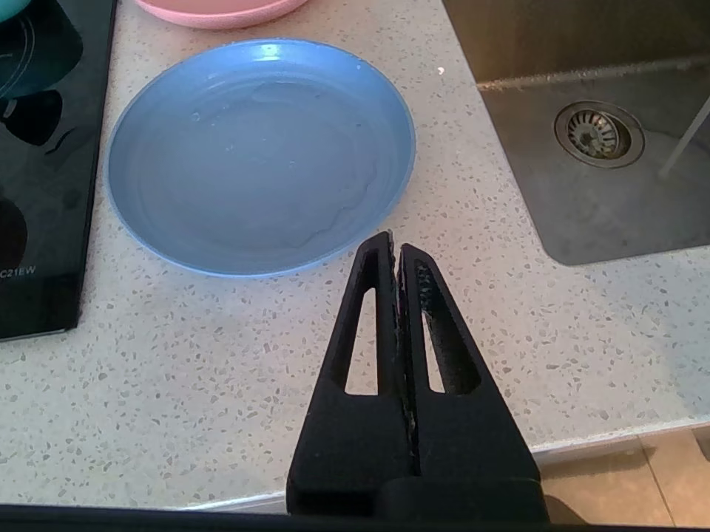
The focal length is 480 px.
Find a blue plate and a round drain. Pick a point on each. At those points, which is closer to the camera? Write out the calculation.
Blue plate: at (262, 152), depth ≈ 36.1 cm
Round drain: at (597, 130), depth ≈ 64.9 cm
Comparison: 36.1 < 64.9
Closer: blue plate
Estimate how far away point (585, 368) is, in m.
0.278
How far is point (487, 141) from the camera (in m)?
0.361
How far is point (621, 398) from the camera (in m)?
0.270
